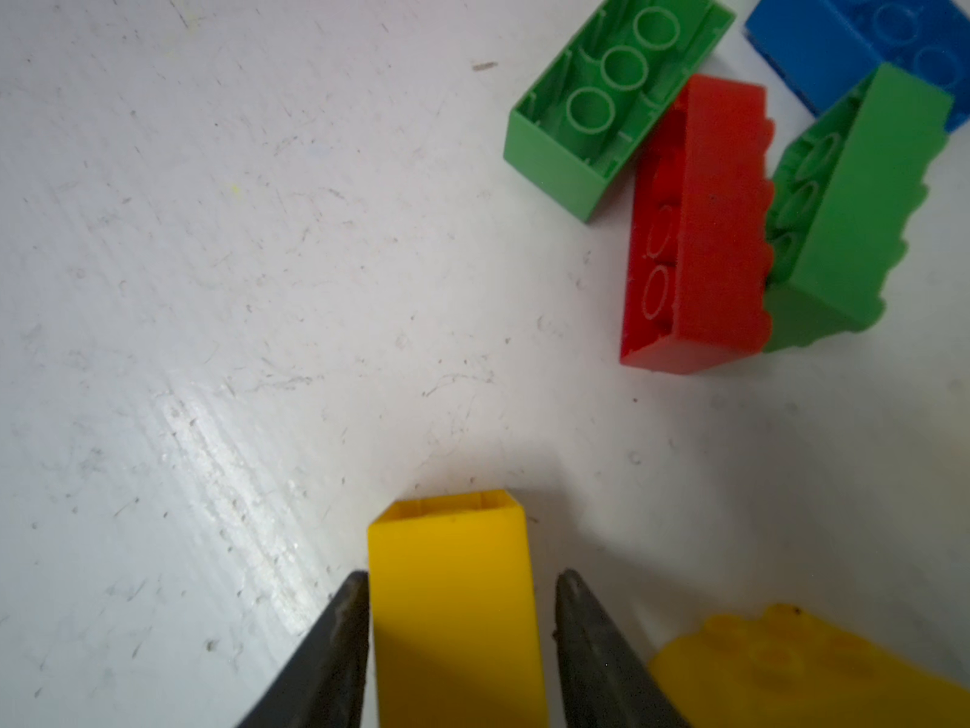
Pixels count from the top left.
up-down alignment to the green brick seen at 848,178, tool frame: up 8.1 cm
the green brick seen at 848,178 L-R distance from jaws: right 9.0 cm
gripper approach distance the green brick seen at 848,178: 4.2 cm
